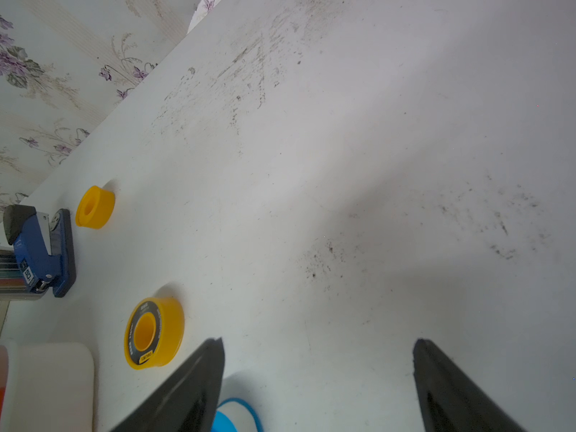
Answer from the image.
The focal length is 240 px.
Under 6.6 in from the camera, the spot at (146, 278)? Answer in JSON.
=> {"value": false}
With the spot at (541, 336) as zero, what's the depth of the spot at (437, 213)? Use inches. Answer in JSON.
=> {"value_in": 1.5}
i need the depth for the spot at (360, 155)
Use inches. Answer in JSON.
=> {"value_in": 7.3}
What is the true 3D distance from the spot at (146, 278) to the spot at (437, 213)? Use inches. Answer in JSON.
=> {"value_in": 11.4}
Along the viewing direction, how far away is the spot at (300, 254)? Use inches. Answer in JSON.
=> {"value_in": 7.4}
